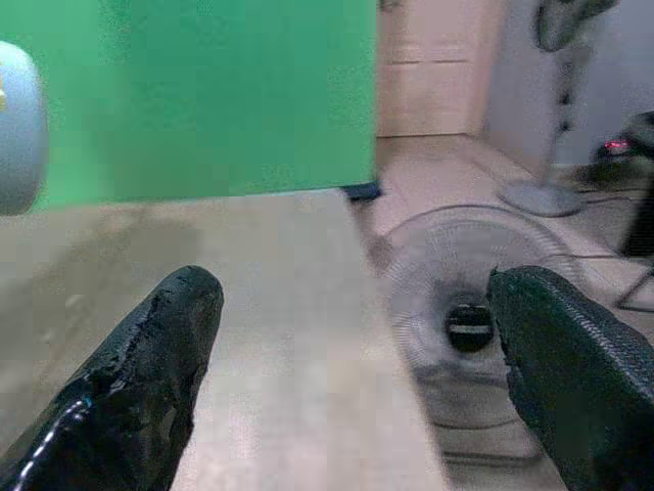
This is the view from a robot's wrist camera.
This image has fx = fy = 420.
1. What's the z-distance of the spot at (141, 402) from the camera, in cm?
6.3 centimetres
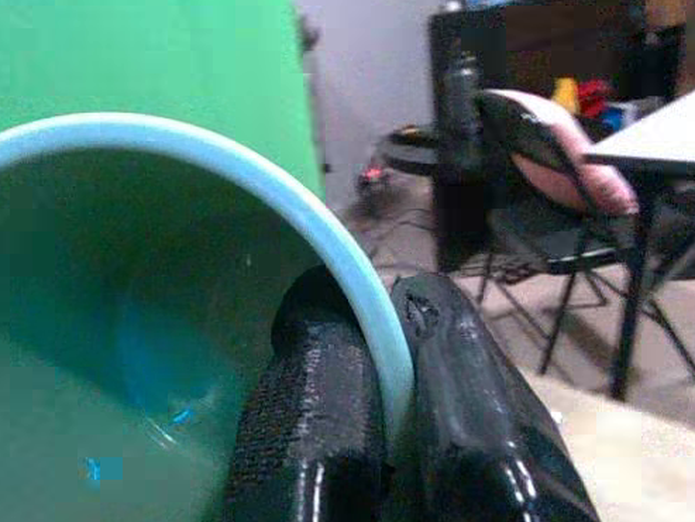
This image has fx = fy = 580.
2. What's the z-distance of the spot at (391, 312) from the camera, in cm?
7.0 centimetres
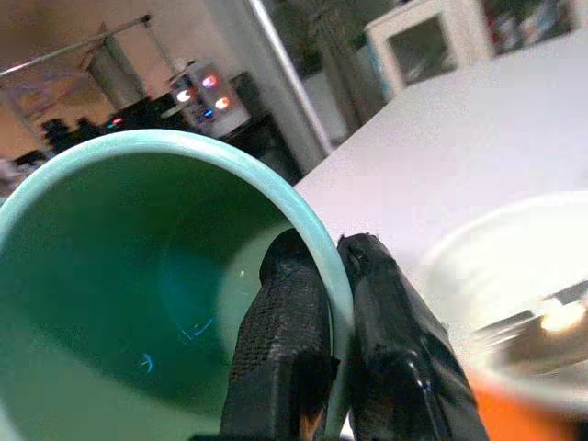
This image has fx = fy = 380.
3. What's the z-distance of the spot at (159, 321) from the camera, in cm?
12.8 centimetres
